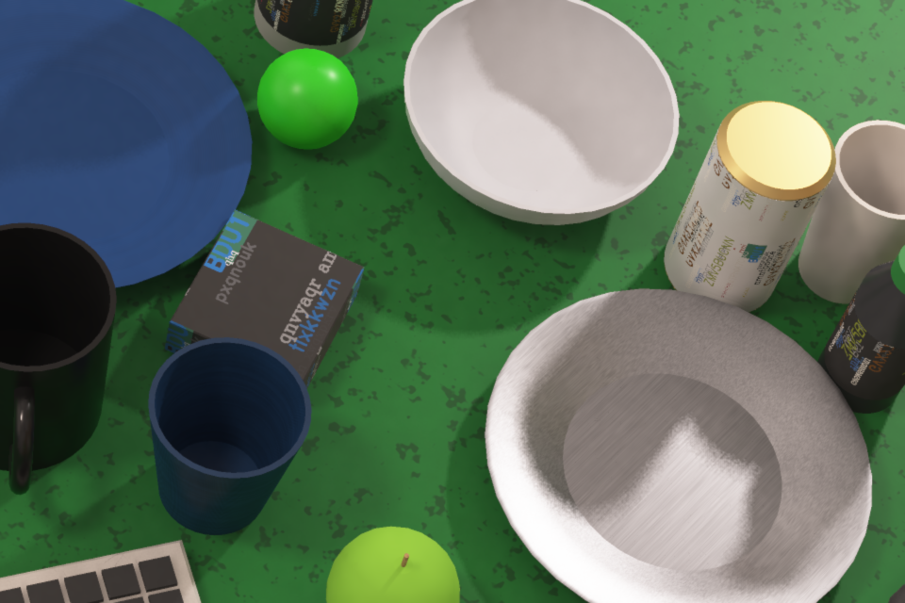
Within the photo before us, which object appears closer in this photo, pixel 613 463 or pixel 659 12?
pixel 613 463

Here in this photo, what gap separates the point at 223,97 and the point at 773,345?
0.339 m

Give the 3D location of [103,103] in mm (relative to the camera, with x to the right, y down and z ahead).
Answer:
(-198, -112, 1455)

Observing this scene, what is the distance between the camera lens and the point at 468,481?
4.489 feet

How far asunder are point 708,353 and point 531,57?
216mm

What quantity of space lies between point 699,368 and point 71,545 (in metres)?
0.363

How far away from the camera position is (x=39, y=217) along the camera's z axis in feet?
4.610

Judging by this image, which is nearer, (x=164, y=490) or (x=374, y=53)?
(x=164, y=490)

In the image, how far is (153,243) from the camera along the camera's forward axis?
1.399 m

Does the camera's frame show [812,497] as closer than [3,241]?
No

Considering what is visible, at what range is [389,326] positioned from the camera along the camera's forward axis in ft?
4.636

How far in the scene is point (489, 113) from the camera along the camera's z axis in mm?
1503

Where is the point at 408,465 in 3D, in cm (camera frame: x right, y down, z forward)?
(-2.3, 8.7, 136.7)

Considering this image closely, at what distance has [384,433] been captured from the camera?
1375 millimetres

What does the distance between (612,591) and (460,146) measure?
29.5 centimetres

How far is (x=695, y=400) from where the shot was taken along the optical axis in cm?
141.8

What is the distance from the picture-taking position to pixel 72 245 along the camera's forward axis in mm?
1291
